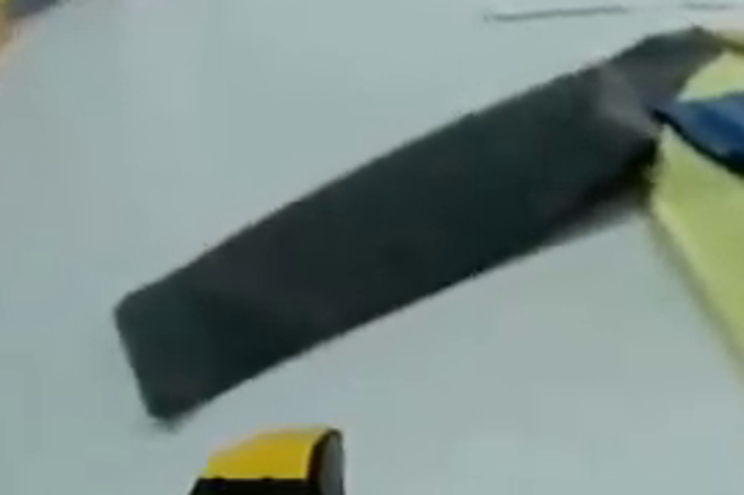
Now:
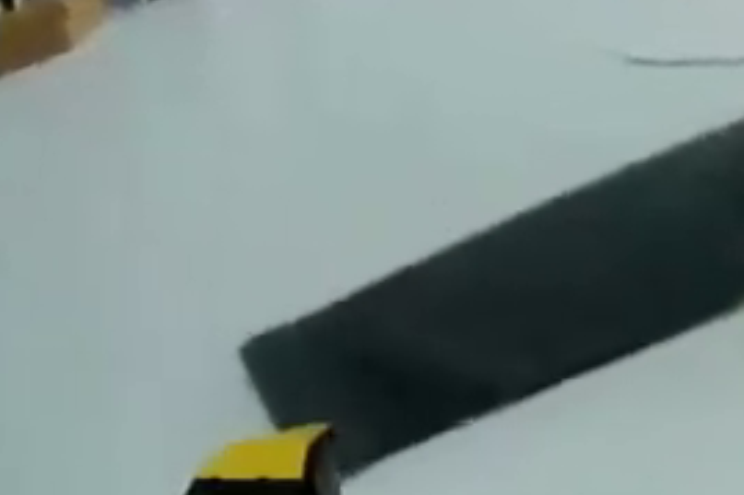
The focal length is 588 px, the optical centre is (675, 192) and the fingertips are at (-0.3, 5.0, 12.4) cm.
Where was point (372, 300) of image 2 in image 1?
[220, 257]
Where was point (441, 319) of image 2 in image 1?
[276, 271]
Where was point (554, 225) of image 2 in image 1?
[387, 175]
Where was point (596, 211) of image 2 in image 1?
[430, 160]
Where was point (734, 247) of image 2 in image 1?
[547, 184]
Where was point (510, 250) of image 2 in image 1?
[345, 201]
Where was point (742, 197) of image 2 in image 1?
[568, 136]
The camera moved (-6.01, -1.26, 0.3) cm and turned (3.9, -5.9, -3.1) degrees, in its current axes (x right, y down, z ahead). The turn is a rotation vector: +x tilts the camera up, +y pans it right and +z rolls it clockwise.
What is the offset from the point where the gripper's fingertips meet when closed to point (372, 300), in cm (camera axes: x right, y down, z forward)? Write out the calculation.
In image 1: (220, 257)
Lens distortion: too large to triangulate
Depth by eye ≈ 23.6 cm
Right of the camera ≈ -13.6 cm
Down from the camera ≈ 4.8 cm
From the fingertips = (right, down, depth) - fingertips = (-13.6, 4.8, 23.6) - (-0.3, 5.0, 12.4) = (-13.3, -0.2, 11.2) cm
Would the fingertips close on that exact spot? no
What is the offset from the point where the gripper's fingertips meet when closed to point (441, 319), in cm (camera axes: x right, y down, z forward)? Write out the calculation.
In image 1: (276, 271)
Lens distortion: too large to triangulate
Depth by eye ≈ 23.3 cm
Right of the camera ≈ -10.0 cm
Down from the camera ≈ 5.4 cm
From the fingertips = (right, down, depth) - fingertips = (-10.0, 5.4, 23.3) - (-0.3, 5.0, 12.4) = (-9.7, 0.4, 10.9) cm
Would the fingertips close on that exact spot? no
